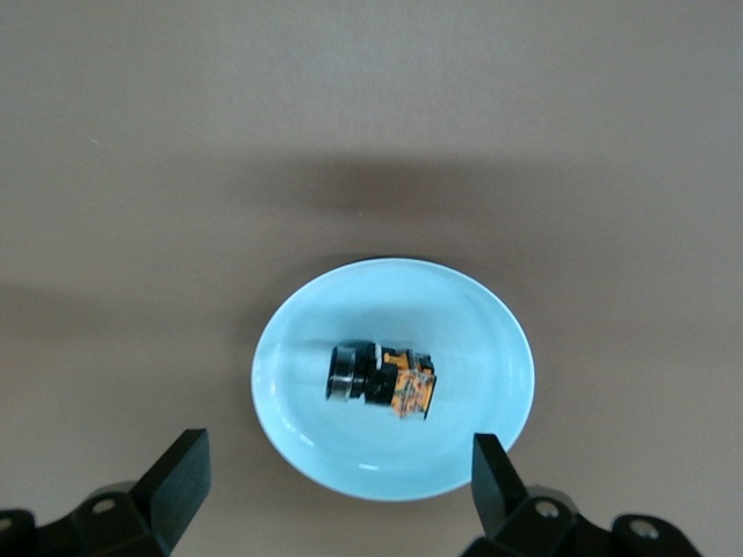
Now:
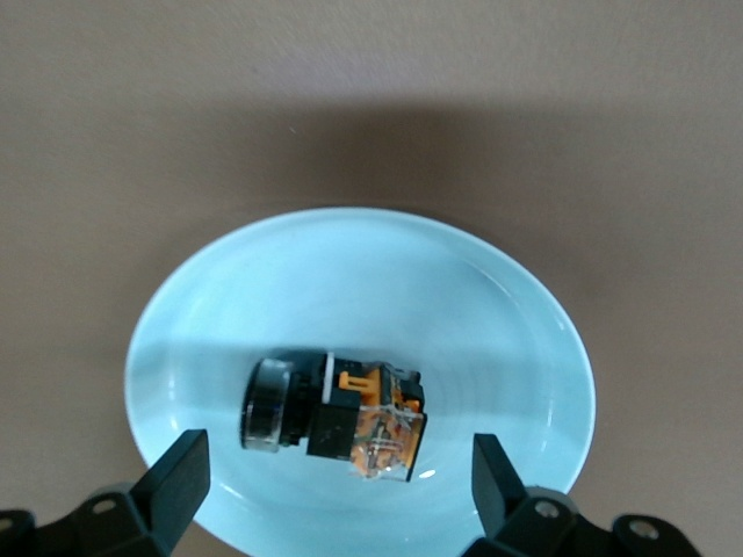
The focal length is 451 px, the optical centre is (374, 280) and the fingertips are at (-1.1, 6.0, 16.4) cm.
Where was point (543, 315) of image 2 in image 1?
[503, 319]
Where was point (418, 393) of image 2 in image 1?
[430, 365]
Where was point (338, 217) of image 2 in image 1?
[385, 263]
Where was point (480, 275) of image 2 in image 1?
[465, 296]
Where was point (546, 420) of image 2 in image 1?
[507, 375]
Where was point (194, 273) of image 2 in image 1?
[298, 297]
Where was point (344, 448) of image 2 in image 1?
[387, 397]
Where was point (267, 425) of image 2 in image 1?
[343, 385]
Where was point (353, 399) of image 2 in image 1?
[393, 368]
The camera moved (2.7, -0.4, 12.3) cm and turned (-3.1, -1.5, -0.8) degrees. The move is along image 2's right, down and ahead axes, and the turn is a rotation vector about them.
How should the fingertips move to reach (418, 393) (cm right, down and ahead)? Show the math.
Same point in image 1: (430, 365)
Lens distortion: small
Without the rotation = (430, 365) rotated by (3.1, 1.5, 0.8) degrees = (440, 341)
Parallax in y = 341 - 393 = -52 px
Pixels from centre = 341 - 280 = 61 px
Depth = (focal length * move down - pixels from centre * move ahead) / parallax = (451 * (-0.4) - 61 * 12.3) / (-52) = (-180.4 - 750.3) / (-52) = -930.7 / (-52) = 17.9 cm
Right of the camera = (x - centre x) * depth / focal length = (418 - 374) * 17.9 / 451 = 1.7 cm
Down from the camera = (y - centre y) * depth / focal length = (393 - 280) * 17.9 / 451 = 4.5 cm
Offset = (right, down, depth) - fingertips = (1.7, 4.5, 17.9) - (-1.1, 6.0, 16.4) = (2.8, -1.5, 1.5) cm
Is that point where the fingertips would close? no
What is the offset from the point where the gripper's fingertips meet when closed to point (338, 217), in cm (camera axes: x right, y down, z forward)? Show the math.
Same point in image 1: (385, 263)
Lens distortion: small
Without the rotation = (385, 263) rotated by (3.1, 1.5, 0.8) degrees = (397, 239)
Parallax in x = 397 - 338 = 59 px
Pixels from centre = 397 - 374 = 23 px
Depth = (focal length * move right - pixels from centre * move ahead) / parallax = (451 * 2.7 - 23 * 12.3) / 59 = (1217.7 - 282.9) / 59 = 934.8 / 59 = 15.8 cm
Right of the camera = (x - centre x) * depth / focal length = (338 - 374) * 15.8 / 451 = -1.3 cm
Down from the camera = (y - centre y) * depth / focal length = (217 - 280) * 15.8 / 451 = -2.2 cm
Offset = (right, down, depth) - fingertips = (-1.3, -2.2, 15.8) - (-1.1, 6.0, 16.4) = (-0.2, -8.2, -0.6) cm
Is that point where the fingertips would close? no
